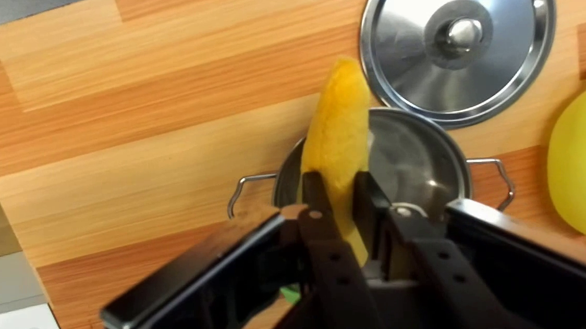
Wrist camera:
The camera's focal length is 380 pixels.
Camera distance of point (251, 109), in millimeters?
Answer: 211
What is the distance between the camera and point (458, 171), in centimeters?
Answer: 19.9
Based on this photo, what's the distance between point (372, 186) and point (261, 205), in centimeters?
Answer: 9.2
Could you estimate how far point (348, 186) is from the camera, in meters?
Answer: 0.157
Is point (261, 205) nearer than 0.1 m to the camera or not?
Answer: nope
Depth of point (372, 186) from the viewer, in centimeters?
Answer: 15.3
